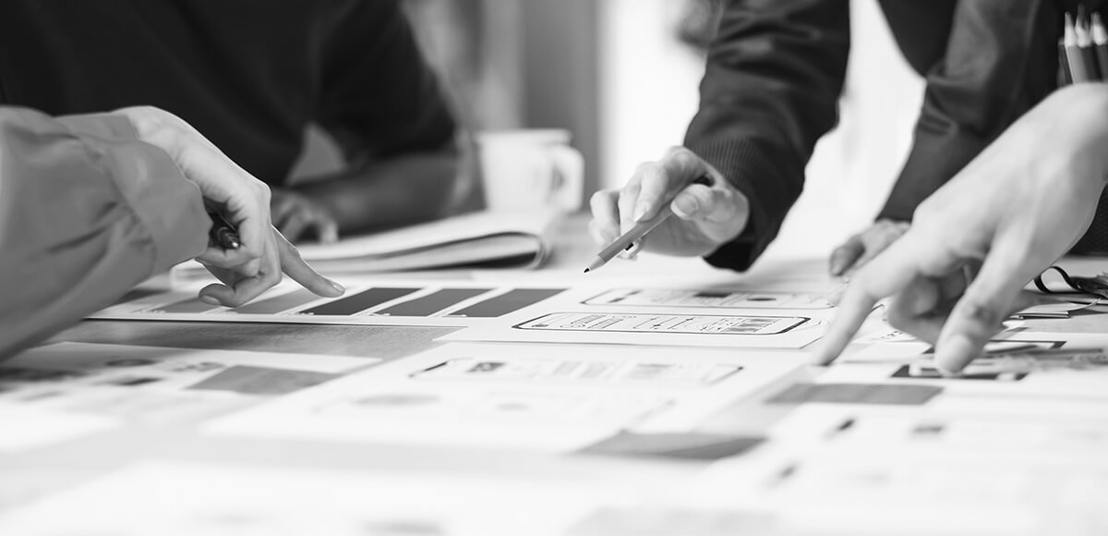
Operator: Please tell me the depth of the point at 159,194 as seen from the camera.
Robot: 92.7 centimetres
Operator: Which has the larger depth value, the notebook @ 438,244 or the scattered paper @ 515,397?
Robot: the notebook
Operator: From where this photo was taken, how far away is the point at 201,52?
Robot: 165.3 centimetres
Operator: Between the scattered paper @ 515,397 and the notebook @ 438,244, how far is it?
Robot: 46.9 centimetres
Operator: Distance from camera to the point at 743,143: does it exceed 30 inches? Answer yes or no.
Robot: yes
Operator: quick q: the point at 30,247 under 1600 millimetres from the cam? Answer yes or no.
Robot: yes
